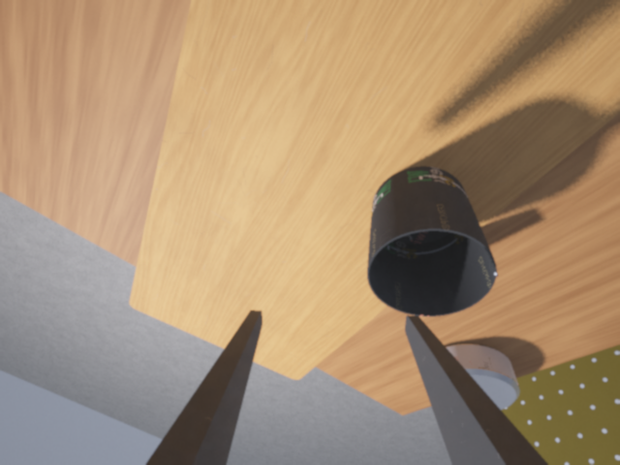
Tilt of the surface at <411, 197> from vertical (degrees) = 1
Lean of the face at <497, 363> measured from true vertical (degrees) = 0
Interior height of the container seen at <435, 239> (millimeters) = 72
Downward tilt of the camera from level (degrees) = 51
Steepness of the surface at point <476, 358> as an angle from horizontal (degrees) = 90
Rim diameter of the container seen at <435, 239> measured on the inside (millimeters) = 69
